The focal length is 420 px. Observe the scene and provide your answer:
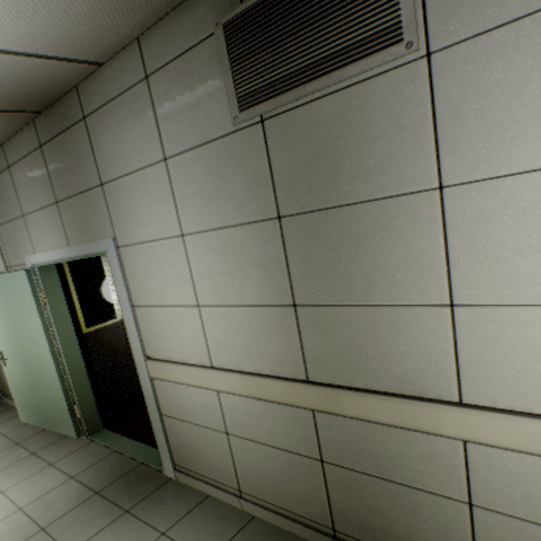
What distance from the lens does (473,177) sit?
66.2 inches

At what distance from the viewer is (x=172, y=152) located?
2.66 meters

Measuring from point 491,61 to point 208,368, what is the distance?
2242mm

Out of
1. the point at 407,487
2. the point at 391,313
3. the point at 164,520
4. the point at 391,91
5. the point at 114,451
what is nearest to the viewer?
the point at 391,91

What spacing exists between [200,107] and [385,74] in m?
1.08

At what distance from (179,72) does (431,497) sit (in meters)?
2.65

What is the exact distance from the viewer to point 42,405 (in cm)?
490

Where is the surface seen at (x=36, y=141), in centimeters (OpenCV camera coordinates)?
(-209, -113, 371)

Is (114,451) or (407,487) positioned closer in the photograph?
(407,487)

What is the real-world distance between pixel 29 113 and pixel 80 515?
11.0 ft

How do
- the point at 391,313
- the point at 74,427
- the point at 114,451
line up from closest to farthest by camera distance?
1. the point at 391,313
2. the point at 114,451
3. the point at 74,427

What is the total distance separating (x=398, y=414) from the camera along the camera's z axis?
202 cm

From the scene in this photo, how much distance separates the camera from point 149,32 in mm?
2552

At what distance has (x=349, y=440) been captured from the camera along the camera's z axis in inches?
90.8

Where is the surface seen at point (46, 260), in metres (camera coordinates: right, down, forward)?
(-2.27, -0.09, 4.12)

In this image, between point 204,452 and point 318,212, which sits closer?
point 318,212

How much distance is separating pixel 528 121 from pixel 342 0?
0.87 m

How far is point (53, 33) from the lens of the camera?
7.54ft

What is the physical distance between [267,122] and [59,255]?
2.71m

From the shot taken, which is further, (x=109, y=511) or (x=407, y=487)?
(x=109, y=511)

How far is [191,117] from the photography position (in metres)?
2.50

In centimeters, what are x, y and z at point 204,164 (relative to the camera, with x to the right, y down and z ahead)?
(-40, -61, 252)

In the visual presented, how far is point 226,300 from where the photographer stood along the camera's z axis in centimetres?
266
